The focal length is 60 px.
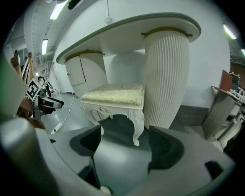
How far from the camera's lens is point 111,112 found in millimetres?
270

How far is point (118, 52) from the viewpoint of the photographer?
554 mm

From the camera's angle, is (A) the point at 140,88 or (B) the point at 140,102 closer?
(B) the point at 140,102

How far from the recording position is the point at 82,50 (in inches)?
11.46

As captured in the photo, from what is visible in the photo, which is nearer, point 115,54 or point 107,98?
point 107,98

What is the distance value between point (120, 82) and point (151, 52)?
0.62 meters

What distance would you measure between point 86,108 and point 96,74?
1.021ft

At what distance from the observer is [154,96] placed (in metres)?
0.33

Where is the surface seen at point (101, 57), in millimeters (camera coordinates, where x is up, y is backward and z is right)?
(382, -476, -204)

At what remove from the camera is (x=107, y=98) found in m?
0.24

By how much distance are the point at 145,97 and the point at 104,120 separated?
562 mm

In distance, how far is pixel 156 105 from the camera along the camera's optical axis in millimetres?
340

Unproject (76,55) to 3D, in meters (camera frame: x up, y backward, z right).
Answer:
(0.323, -0.313, -0.360)

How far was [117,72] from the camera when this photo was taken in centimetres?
76.7

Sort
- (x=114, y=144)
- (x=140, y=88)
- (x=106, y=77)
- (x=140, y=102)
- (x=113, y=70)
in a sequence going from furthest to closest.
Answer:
(x=113, y=70), (x=106, y=77), (x=114, y=144), (x=140, y=88), (x=140, y=102)

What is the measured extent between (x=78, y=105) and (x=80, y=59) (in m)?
1.13

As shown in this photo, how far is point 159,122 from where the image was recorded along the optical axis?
1.262 ft
